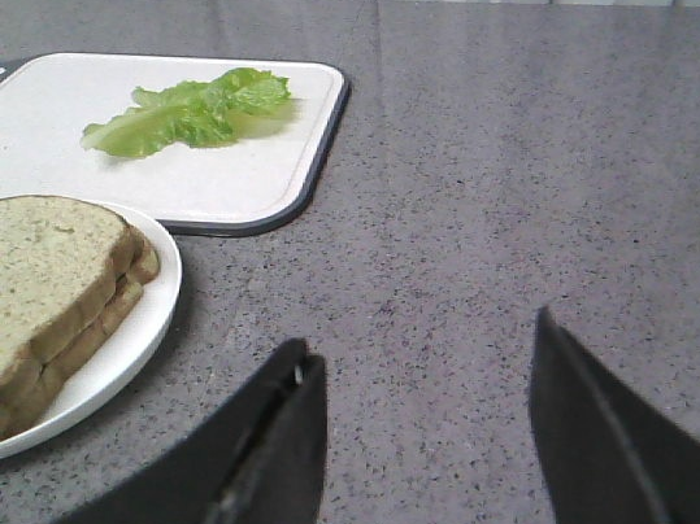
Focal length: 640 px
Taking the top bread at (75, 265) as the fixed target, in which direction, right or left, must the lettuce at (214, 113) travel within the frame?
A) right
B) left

B

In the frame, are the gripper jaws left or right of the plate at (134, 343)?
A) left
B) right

B

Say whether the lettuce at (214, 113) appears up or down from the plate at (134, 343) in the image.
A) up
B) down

A

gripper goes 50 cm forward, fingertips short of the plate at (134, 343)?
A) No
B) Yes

A

